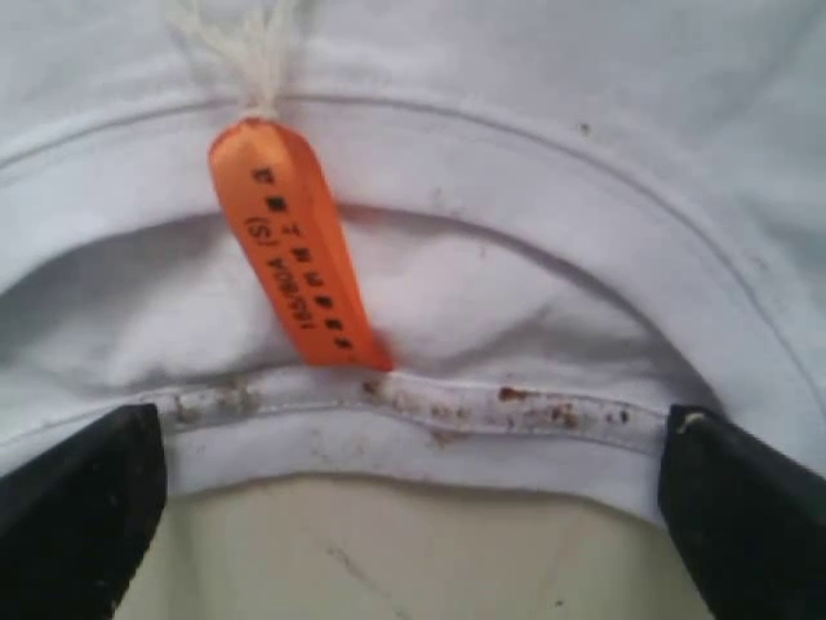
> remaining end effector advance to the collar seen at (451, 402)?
0.009m
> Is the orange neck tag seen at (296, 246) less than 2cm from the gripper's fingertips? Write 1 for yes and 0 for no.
0
